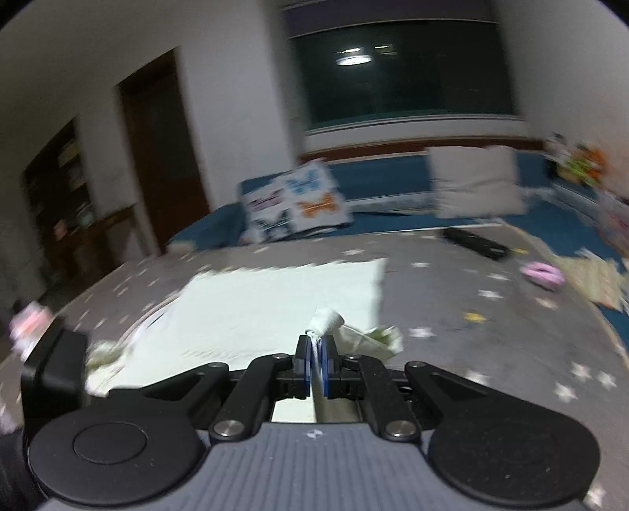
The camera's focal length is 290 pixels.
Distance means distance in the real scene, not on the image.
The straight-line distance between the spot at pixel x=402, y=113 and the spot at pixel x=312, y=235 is 163 cm.
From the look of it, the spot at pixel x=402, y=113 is 235 cm from the camera.
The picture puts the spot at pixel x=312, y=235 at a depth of 173 cm.
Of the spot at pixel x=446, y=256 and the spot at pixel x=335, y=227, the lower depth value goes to the spot at pixel x=446, y=256.
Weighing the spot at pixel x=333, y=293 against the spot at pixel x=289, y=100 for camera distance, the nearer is the spot at pixel x=333, y=293.
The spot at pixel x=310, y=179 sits 180 cm from the camera.
